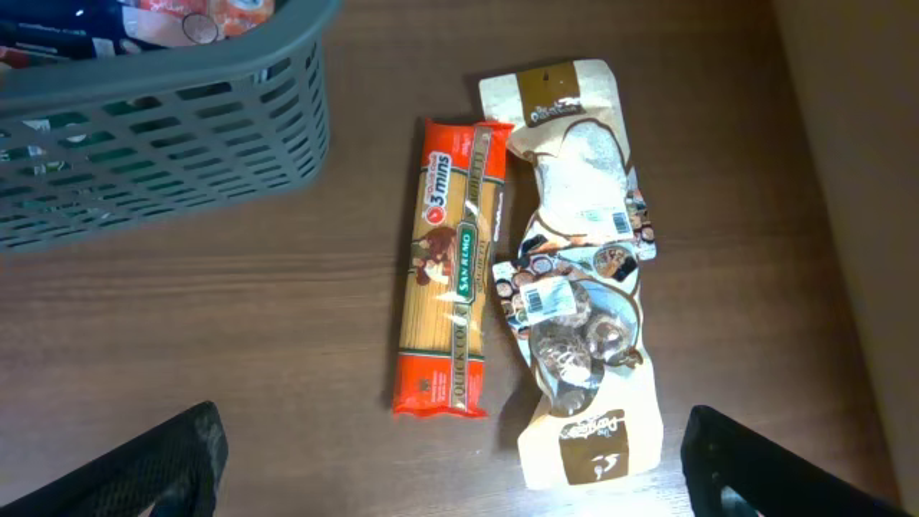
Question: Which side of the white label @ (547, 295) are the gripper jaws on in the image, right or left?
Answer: Left

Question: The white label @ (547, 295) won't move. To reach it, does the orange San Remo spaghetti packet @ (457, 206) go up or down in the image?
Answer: Down

